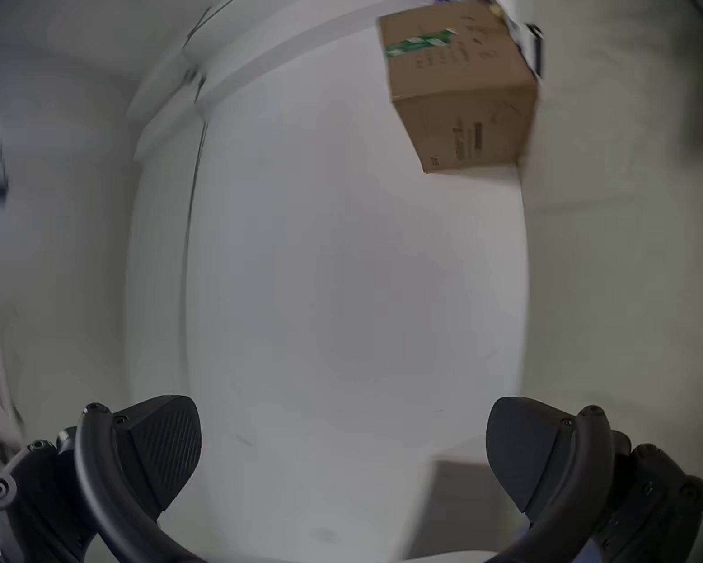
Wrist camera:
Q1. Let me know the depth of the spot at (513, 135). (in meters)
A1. The depth of the spot at (513, 135) is 0.81 m.

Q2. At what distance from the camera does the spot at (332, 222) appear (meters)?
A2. Relative to the camera, the spot at (332, 222) sits at a depth of 1.49 m.

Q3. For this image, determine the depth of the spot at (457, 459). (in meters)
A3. The spot at (457, 459) has a depth from the camera of 1.07 m.

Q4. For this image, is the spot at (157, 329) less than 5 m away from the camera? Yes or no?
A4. Yes

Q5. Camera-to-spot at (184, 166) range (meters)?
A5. The image puts the spot at (184, 166) at a depth of 2.36 m.

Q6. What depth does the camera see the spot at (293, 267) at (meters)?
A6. In this image, the depth of the spot at (293, 267) is roughly 1.60 m.

